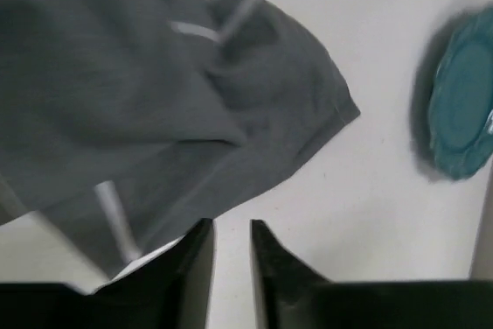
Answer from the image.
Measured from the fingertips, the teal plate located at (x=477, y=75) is 42.6 centimeters away.
